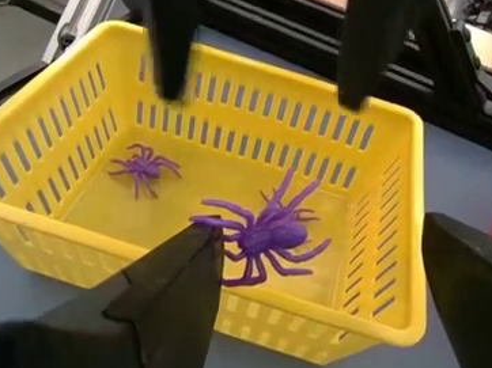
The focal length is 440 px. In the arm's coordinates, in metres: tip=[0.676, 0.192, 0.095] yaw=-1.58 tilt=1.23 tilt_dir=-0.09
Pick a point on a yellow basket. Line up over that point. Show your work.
Yellow basket: at (11, 165)
Going straight down, the gripper lands at: (300, 299)
Offset right in the image ≈ -0.102 m
Offset up in the image ≈ 0.050 m
Image right, in the arm's axes = (cos(yaw), sin(yaw)) = (cos(-1.58), sin(-1.58)) = (-0.009, -1.000)
Image up, in the arm's axes = (-sin(yaw), cos(yaw)) = (1.000, -0.009)
Move = offset right × image right + offset up × image up = -0.102 × (-0.009, -1.000) + 0.050 × (1.000, -0.009) = (0.051, 0.102) m
New position = tip + move = (0.676, 0.192) + (0.051, 0.102) = (0.727, 0.294) m
Distance to move = √(0.051² + 0.102²) = 0.114 m
Lined up before the move (within 0.02 m)? 0.114 ≥ 0.02, so no
